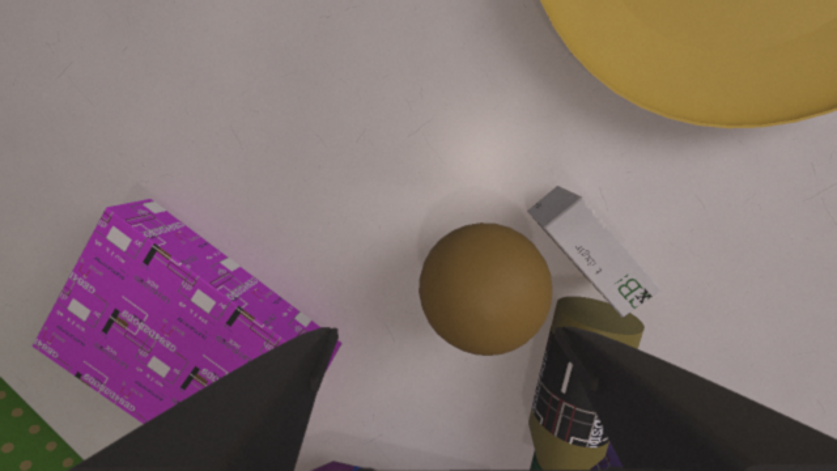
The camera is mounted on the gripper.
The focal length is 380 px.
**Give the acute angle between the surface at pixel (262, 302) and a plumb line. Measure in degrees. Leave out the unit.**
0

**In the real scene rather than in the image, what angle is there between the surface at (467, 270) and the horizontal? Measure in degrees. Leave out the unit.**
38

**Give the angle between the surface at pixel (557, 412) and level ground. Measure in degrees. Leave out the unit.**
42

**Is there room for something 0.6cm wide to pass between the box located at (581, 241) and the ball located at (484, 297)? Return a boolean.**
True

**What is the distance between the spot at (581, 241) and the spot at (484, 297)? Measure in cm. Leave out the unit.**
5.5

